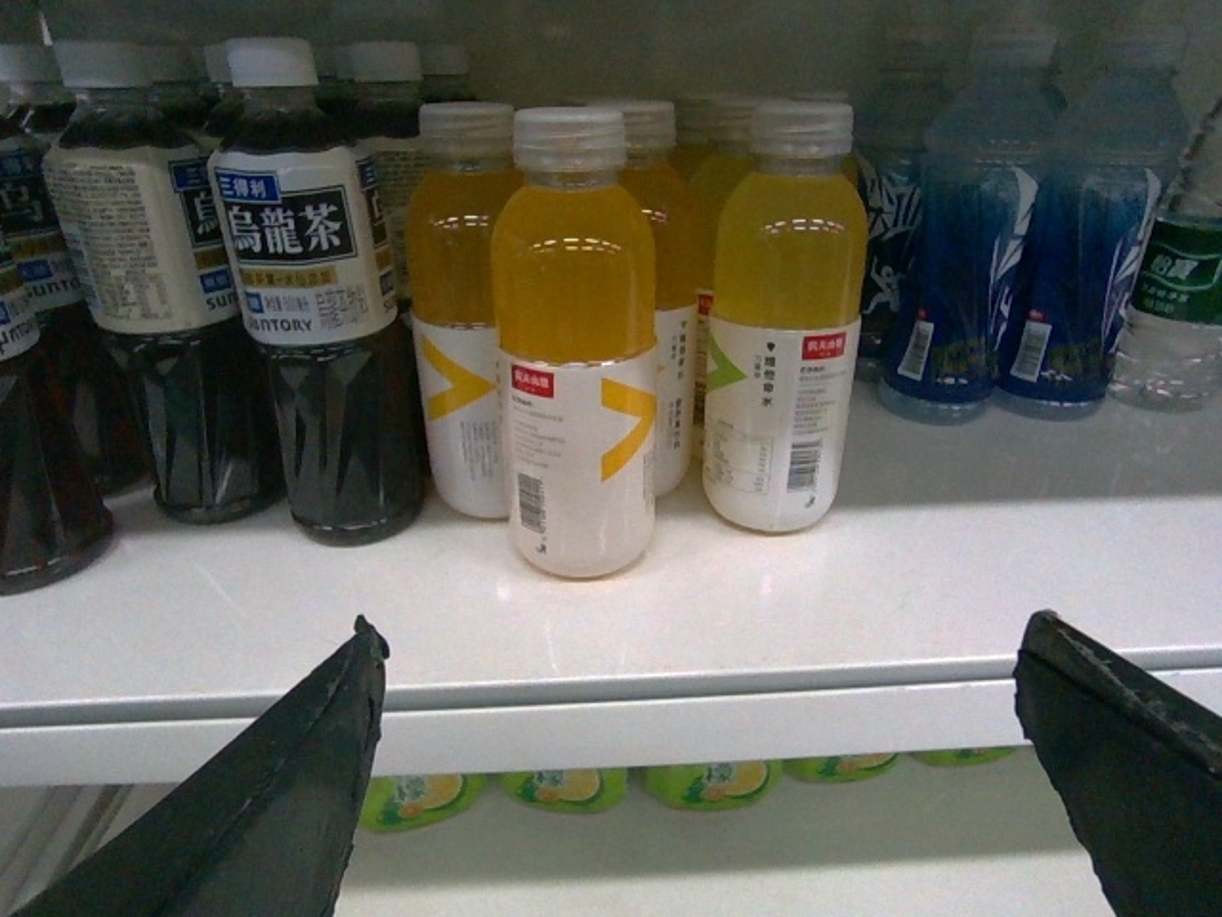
Query: Report the longest visible dimension of the yellow drink bottles.
Result: The longest visible dimension of the yellow drink bottles is 182 millimeters.
Query: Tell me how wide the yellow drink bottles is.
Result: The yellow drink bottles is approximately 60 millimeters in width.
Query: How far are the white shelf and the yellow drink bottles from each other?
Result: distance from the white shelf to the yellow drink bottles is roughly 140 millimeters
